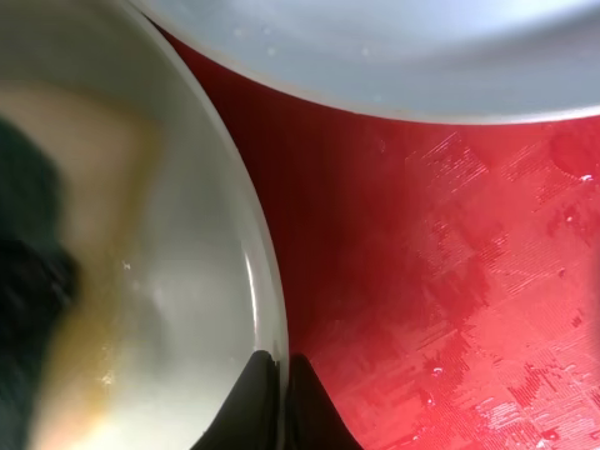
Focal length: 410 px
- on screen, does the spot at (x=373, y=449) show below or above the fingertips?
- below
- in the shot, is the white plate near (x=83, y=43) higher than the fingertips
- yes
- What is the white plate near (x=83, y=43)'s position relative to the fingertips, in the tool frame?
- 2 inches to the left; 3 inches up; 1 inch forward
